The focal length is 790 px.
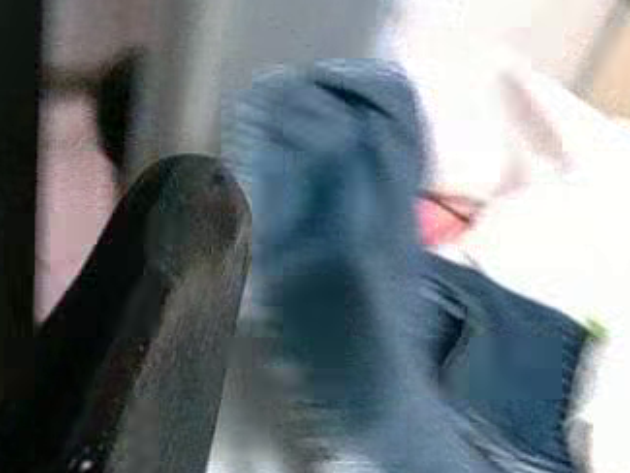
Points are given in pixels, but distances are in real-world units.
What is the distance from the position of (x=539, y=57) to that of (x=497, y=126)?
0.112 meters

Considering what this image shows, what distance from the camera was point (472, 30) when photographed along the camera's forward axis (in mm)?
397

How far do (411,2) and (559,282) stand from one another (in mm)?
163

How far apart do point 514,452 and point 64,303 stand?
0.266 meters

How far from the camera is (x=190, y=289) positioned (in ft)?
0.256

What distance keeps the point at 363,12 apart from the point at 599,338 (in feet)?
0.705

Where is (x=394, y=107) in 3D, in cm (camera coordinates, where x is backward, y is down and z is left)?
(-25.7, -4.3, -2.6)

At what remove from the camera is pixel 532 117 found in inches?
15.21

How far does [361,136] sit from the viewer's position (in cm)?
24.6

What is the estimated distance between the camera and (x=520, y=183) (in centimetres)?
39.0

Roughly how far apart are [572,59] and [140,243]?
0.462 m

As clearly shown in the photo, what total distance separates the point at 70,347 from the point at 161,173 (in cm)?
3.0

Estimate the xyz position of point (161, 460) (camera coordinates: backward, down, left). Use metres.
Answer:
(-0.072, 0.019, 0.013)

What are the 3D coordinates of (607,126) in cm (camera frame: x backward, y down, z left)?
(-42.0, -6.1, -16.3)

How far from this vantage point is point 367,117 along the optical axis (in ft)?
0.818

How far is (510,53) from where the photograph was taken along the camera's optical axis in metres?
0.434

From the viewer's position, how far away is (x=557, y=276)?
0.384m

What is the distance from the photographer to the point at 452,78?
1.367ft
